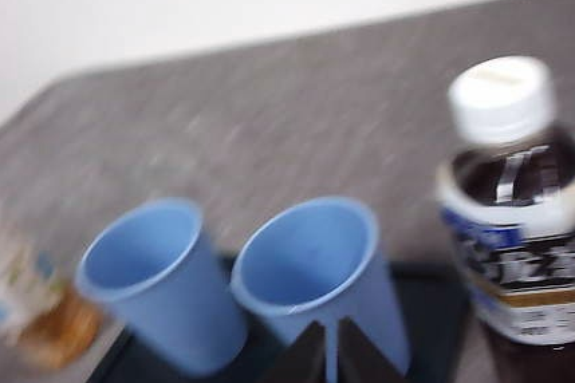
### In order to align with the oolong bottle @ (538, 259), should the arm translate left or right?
right

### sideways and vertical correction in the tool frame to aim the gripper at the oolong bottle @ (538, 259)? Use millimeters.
right by 78 millimeters and down by 33 millimeters

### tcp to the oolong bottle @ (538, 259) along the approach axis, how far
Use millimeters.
99 millimeters

